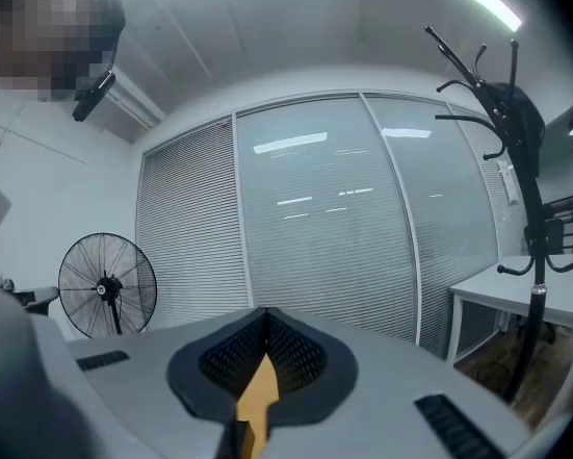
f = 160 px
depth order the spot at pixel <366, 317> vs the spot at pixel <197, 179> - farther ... The spot at pixel <197, 179>
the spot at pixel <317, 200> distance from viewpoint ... 98 cm
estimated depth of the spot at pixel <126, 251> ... 76 cm
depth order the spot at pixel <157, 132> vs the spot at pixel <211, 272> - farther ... The spot at pixel <157, 132>
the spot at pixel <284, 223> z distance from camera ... 98 cm
